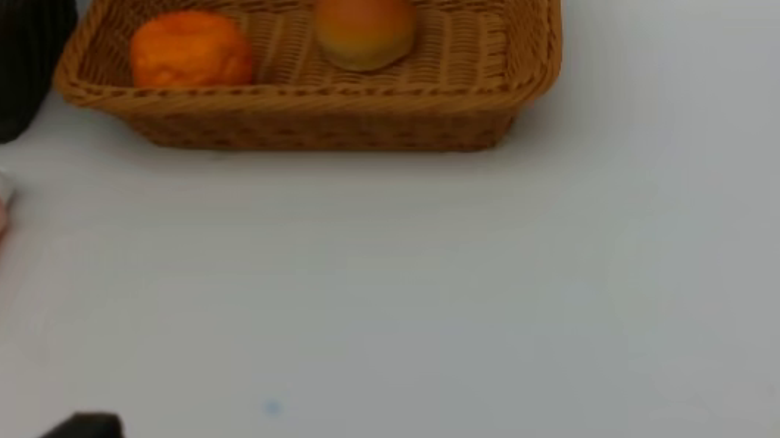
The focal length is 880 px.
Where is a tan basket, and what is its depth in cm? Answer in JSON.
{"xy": [308, 121], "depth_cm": 51.1}
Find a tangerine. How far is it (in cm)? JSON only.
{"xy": [190, 49], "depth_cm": 51.6}
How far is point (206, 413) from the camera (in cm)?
43.0
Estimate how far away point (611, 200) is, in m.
0.508
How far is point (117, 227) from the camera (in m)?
0.519
